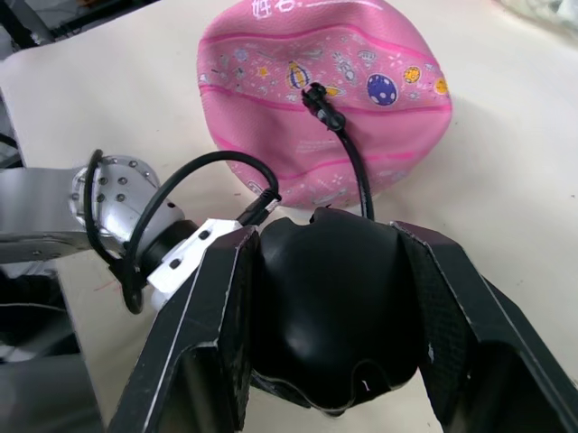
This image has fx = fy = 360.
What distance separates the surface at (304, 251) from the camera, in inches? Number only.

3.2

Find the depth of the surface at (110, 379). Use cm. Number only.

24.9

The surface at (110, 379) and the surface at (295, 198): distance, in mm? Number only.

184

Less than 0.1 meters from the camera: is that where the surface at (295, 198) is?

No

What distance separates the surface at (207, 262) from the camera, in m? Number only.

0.072

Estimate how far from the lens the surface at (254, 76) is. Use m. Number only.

0.271

